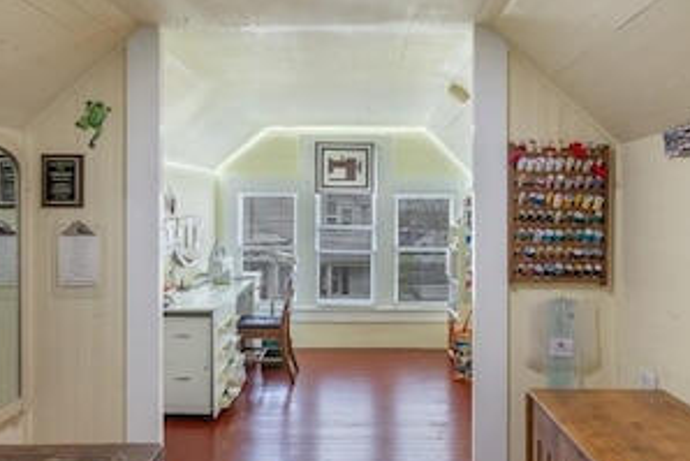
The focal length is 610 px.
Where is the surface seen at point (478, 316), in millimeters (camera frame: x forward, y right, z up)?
(2733, 612, -383)

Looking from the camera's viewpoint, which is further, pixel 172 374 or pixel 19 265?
pixel 172 374

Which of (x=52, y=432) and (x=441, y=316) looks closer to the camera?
(x=52, y=432)

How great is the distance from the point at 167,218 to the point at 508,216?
10.6 feet

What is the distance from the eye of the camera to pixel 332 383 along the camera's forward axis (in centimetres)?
537

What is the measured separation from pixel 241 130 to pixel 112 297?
11.4 feet

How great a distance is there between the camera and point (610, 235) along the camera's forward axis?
2.73m

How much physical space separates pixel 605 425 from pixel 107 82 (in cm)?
245

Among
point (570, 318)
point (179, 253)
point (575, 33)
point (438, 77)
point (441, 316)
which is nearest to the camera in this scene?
point (575, 33)

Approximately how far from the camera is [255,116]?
577cm

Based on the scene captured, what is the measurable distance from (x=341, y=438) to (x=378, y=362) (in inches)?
79.5

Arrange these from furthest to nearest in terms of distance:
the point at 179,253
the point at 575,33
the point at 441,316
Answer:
1. the point at 441,316
2. the point at 179,253
3. the point at 575,33

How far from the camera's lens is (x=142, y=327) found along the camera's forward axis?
9.11ft

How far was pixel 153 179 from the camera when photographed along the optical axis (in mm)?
2784

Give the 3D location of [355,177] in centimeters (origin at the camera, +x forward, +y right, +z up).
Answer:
(670, 14, 59)

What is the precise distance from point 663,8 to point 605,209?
1193mm

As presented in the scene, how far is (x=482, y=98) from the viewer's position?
270 cm

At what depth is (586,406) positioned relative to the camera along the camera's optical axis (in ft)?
7.14

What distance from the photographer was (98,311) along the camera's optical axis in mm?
2822

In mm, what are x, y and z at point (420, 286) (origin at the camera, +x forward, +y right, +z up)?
(6766, 864, -607)

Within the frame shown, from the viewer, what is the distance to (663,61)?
6.33ft

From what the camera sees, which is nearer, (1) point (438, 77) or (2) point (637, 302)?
(2) point (637, 302)

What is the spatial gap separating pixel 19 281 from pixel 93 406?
0.64 metres
